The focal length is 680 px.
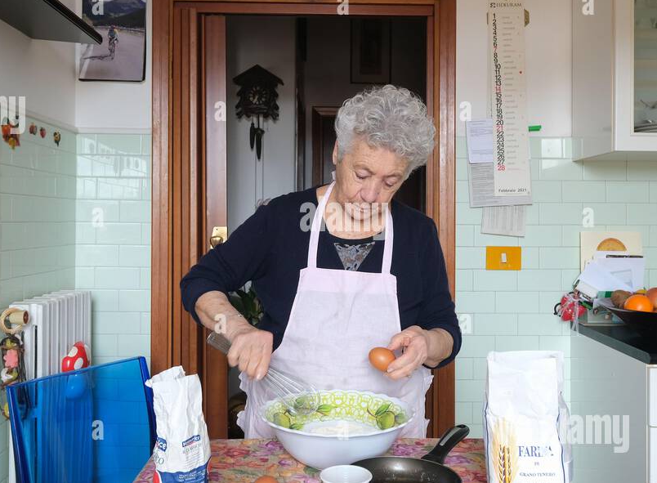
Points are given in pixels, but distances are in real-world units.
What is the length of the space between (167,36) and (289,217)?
1240 mm

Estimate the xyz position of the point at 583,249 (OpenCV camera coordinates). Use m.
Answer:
(1.08, 0.03, 2.84)

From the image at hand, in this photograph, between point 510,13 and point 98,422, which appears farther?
point 510,13

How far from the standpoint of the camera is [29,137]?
7.73 ft

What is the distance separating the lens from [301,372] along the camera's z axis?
1.88 metres

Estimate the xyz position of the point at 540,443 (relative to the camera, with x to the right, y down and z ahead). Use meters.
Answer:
(0.35, 0.33, 1.09)

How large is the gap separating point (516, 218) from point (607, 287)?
1.56 ft

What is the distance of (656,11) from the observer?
8.29 ft

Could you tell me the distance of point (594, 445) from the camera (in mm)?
2556

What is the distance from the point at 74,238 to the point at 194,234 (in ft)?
1.58

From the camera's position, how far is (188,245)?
2923 mm

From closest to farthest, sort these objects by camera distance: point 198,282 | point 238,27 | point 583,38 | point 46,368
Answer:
1. point 198,282
2. point 46,368
3. point 583,38
4. point 238,27

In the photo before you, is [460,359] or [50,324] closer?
[50,324]

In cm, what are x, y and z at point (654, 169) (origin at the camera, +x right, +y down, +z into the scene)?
(139, -31, 286)

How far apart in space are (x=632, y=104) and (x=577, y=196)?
49cm

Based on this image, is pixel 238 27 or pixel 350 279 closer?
pixel 350 279

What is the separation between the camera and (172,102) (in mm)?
2876

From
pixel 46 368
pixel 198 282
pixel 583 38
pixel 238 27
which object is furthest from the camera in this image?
pixel 238 27

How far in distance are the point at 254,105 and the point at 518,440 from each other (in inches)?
134

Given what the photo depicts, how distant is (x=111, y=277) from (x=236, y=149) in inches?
62.4

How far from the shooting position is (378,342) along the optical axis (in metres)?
1.88

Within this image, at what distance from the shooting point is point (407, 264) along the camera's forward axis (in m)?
1.99

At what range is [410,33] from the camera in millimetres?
5043
